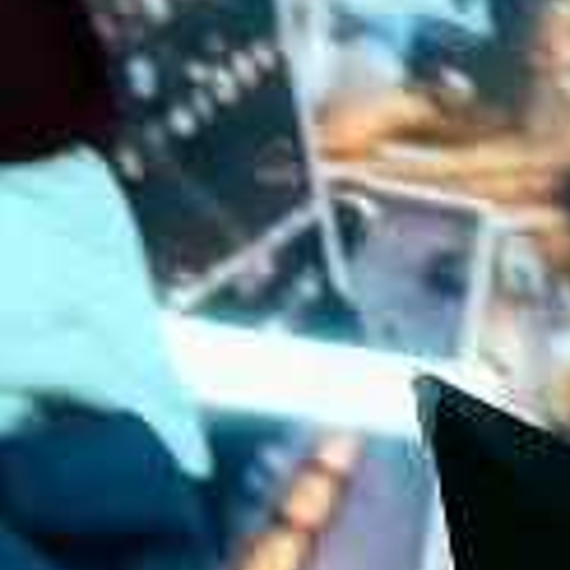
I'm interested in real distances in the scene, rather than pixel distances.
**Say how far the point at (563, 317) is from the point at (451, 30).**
The distance is about 13.9 cm.

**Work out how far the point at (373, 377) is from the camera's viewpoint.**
The point at (373, 377) sits about 45.7 cm away.

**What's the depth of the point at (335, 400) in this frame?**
Depth: 44.7 cm.

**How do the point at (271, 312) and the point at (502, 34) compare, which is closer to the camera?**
That's the point at (271, 312).

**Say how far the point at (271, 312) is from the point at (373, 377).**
I'd say 5.1 cm.

